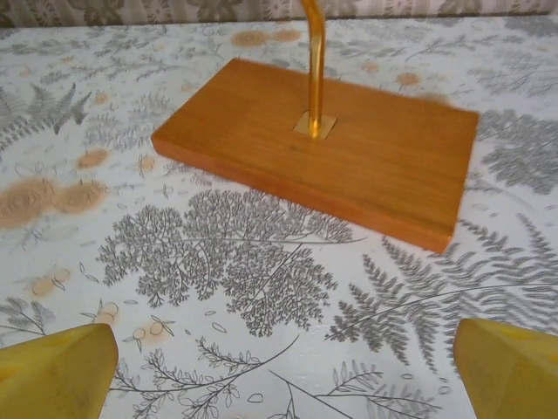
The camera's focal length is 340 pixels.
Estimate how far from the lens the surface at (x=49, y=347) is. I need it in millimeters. It's about 76 millimeters away.
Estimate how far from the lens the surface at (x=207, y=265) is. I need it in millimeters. It's about 200 millimeters away.
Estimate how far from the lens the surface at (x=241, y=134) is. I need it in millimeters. It's about 245 millimeters away.
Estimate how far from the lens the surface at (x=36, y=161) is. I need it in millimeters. It's about 262 millimeters away.
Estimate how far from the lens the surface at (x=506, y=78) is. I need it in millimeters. It's about 303 millimeters away.
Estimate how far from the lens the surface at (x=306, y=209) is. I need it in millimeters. It's about 222 millimeters away.
